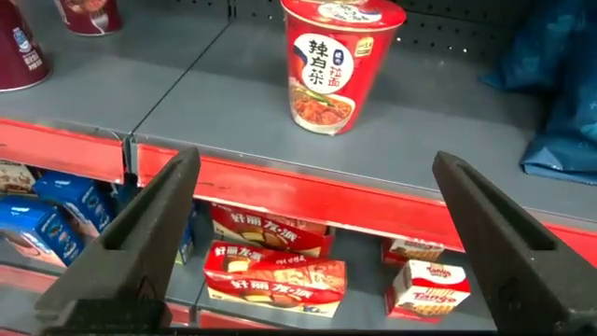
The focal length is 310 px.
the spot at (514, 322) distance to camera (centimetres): 8
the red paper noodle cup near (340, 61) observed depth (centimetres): 24
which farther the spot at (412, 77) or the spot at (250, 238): spot at (250, 238)
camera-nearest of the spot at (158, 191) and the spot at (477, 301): spot at (158, 191)
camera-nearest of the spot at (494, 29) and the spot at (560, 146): spot at (560, 146)
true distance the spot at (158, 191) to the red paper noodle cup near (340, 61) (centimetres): 19
